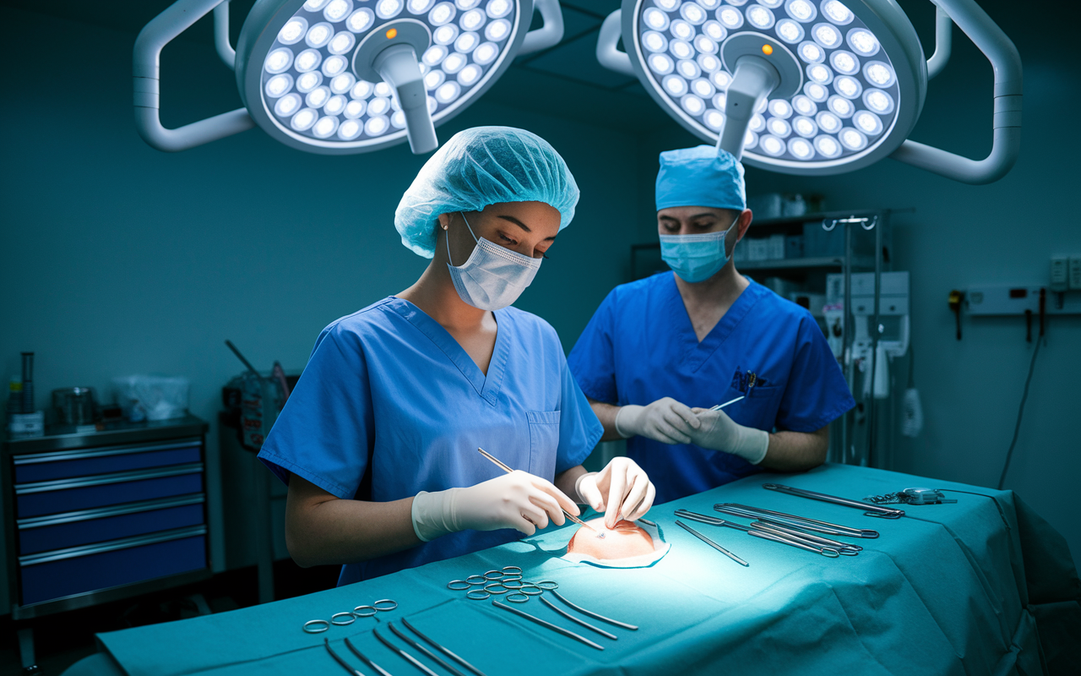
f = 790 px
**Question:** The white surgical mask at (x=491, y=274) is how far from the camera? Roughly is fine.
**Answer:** approx. 1.2 m

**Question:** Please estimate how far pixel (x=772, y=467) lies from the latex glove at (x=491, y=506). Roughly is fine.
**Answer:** approx. 0.8 m

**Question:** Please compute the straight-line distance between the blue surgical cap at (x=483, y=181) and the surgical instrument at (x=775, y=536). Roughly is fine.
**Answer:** approx. 0.7 m

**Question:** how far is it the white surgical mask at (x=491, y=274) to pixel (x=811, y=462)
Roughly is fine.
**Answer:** approx. 0.8 m

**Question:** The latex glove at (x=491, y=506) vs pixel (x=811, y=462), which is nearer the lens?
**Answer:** the latex glove at (x=491, y=506)

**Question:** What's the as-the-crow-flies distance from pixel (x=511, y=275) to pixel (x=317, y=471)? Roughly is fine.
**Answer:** approx. 0.4 m

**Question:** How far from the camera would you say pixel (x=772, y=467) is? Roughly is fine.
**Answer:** approx. 1.6 m

